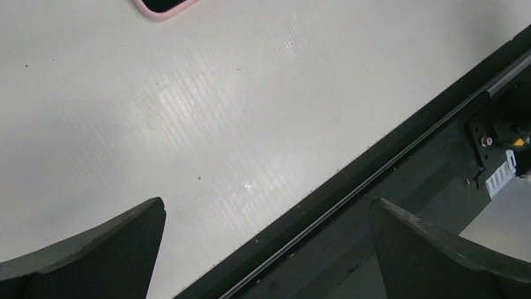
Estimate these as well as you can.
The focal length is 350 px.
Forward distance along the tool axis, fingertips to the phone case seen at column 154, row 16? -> 16.5 cm
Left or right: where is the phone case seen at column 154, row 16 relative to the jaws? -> Left
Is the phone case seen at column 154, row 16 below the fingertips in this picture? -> No
